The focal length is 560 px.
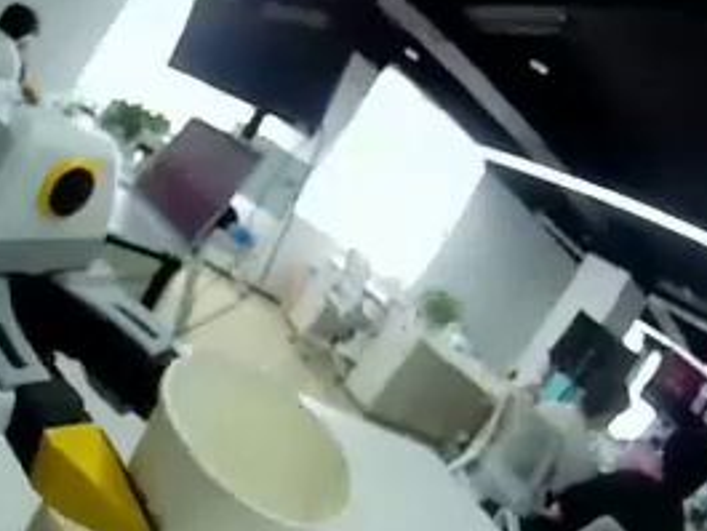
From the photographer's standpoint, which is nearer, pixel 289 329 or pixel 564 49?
pixel 564 49

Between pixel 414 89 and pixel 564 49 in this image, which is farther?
pixel 414 89

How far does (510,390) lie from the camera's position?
2.616 m

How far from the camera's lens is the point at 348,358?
476.2 centimetres

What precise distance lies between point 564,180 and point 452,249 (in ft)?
5.955

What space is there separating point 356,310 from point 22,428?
183.09 inches

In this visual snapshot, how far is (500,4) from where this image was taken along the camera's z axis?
342.4 centimetres

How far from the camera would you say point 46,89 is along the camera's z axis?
4124mm

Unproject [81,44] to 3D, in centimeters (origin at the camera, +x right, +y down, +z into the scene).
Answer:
(-220.6, -194.5, 415.1)

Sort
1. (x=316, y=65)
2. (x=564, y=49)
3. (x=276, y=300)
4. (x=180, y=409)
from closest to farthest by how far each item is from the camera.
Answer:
1. (x=180, y=409)
2. (x=316, y=65)
3. (x=564, y=49)
4. (x=276, y=300)

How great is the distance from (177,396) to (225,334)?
3.771 meters

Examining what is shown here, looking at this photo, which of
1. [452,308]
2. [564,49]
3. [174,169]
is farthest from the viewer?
[452,308]

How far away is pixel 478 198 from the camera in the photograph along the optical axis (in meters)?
6.484

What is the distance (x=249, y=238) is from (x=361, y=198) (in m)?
3.211

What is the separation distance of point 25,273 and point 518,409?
2535mm

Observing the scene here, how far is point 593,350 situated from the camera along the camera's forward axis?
13.512ft

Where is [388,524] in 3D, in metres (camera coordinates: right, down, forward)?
(0.067, 0.391, 0.805)

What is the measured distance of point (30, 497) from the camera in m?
0.388

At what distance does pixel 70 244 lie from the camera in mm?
229

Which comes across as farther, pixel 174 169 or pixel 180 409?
pixel 174 169

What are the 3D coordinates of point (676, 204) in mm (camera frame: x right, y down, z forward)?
(2775, -547, 4231)

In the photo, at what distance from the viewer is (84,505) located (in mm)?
153

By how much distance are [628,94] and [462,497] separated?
319.6 cm
